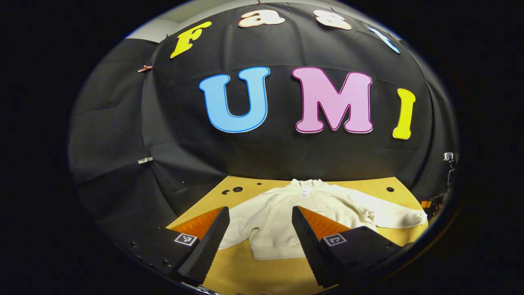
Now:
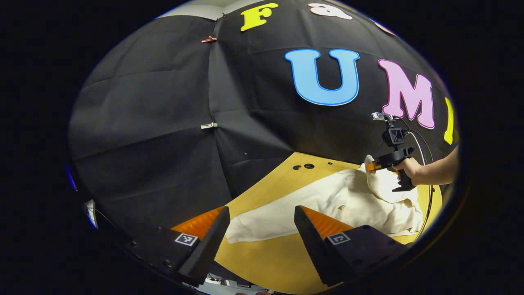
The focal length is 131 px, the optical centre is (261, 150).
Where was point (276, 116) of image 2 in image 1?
[200, 145]
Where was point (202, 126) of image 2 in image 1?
[139, 161]
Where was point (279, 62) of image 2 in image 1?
[195, 92]
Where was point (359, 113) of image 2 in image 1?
[273, 134]
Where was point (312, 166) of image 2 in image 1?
[241, 189]
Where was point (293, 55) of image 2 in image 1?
[206, 83]
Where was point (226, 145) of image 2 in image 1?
[163, 176]
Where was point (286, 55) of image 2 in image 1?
[200, 85]
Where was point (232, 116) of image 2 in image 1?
[164, 149]
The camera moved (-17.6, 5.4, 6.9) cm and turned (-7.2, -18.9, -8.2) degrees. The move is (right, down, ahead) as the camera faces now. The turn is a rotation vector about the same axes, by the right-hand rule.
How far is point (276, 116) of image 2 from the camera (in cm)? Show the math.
In image 1: (200, 145)
Lens distortion: too large to triangulate
Depth: about 67.7 cm
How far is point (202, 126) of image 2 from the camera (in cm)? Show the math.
In image 1: (139, 161)
Lens distortion: too large to triangulate
Depth: about 64.7 cm
